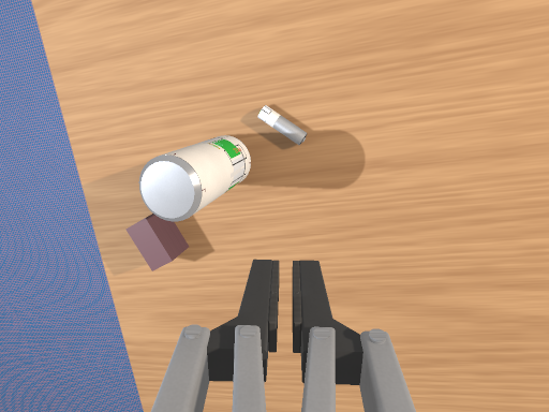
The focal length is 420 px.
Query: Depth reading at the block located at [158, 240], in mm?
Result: 446 mm
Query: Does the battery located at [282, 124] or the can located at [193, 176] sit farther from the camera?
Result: the battery
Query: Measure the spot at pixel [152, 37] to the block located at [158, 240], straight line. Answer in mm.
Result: 210 mm
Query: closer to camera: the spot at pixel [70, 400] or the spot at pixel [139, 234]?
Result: the spot at pixel [139, 234]
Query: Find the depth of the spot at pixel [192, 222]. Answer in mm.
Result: 478 mm
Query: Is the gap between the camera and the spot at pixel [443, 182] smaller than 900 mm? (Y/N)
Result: Y
